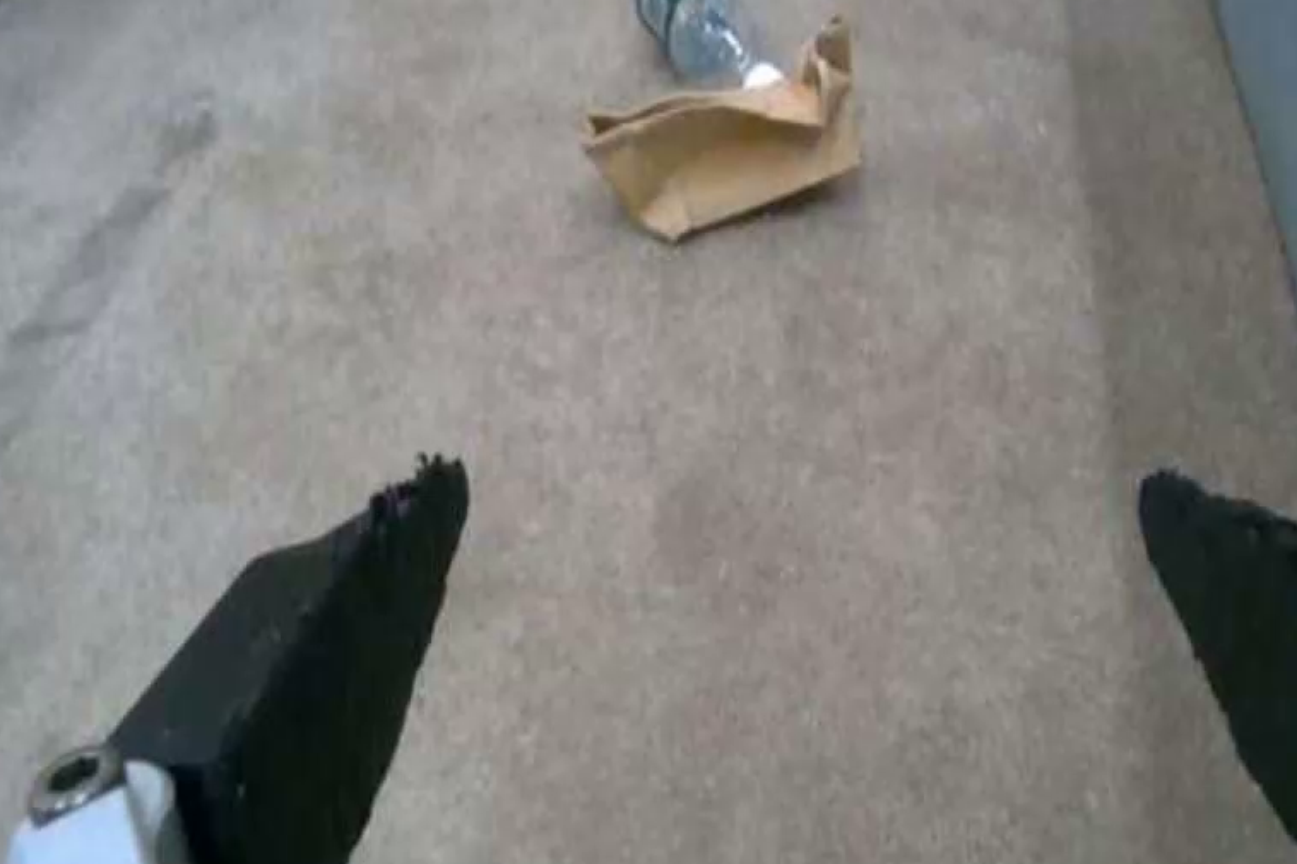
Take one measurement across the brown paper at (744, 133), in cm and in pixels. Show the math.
True size ≈ 15.5 cm
Edges: (612, 185), (848, 93)
Size in the image = √((848 − 612)² + (185 − 93)²) = 253 px
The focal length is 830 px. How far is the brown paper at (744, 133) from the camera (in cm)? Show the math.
Depth = focal length × true size / size in the image = 830 × 15.5 / 253 = 50.8 cm
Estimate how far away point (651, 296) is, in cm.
52.0
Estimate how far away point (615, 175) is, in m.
0.524
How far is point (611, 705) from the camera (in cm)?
38.2
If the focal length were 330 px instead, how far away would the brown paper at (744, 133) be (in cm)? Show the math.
Depth = focal length × true size / size in the image = 330 × 15.5 / 253 = 20.2 cm
